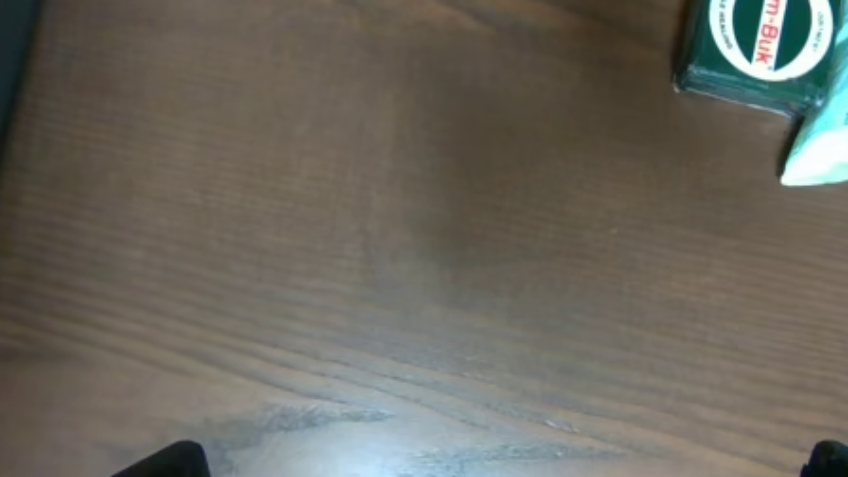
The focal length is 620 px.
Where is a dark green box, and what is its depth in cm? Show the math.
Pixel: (754, 61)
Edge pixels: (691, 10), (831, 43)
Apparent size = √((831 - 691)² + (43 - 10)²) = 144 px
Actual size ≈ 6.3 cm
Depth = focal length · actual size / apparent size = 620 · 6.3 / 144 = 27.1 cm
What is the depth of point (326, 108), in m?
0.285
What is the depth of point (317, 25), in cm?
28.7
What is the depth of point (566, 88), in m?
0.289
